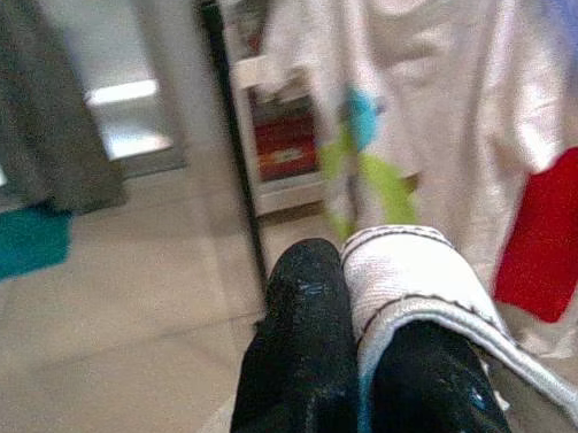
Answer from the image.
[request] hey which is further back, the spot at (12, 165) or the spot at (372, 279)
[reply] The more distant is the spot at (12, 165).
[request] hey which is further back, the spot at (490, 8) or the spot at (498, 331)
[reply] The more distant is the spot at (490, 8).
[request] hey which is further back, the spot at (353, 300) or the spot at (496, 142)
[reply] The more distant is the spot at (496, 142).
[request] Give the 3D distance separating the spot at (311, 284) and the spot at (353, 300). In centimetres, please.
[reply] ~0.9 cm
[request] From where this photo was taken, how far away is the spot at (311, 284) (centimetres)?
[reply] 6.8 cm or so.
